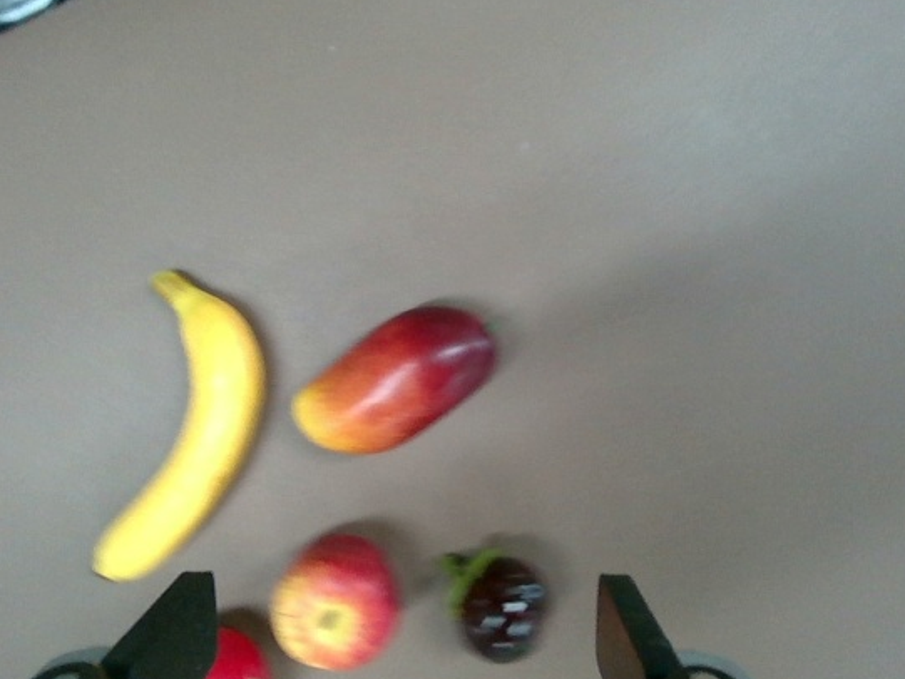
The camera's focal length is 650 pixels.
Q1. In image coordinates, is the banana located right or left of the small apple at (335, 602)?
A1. left

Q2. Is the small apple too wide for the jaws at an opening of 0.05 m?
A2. yes

